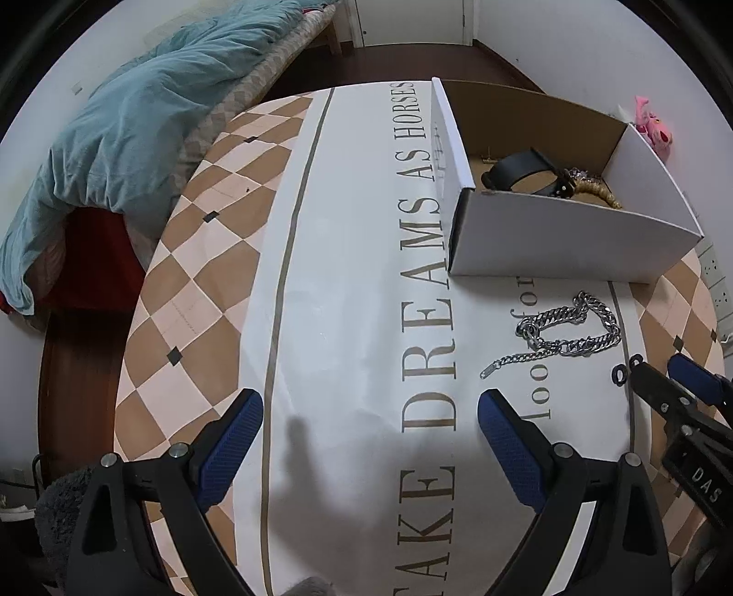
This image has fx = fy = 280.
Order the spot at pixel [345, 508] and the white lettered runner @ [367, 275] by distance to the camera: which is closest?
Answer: The spot at pixel [345, 508]
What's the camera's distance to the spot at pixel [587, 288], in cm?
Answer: 14 cm
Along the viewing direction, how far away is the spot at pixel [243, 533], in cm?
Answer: 11 cm
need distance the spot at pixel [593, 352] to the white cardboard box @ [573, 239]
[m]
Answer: 0.07 m
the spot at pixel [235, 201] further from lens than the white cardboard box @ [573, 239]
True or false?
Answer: True
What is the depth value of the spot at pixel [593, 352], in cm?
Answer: 13 cm
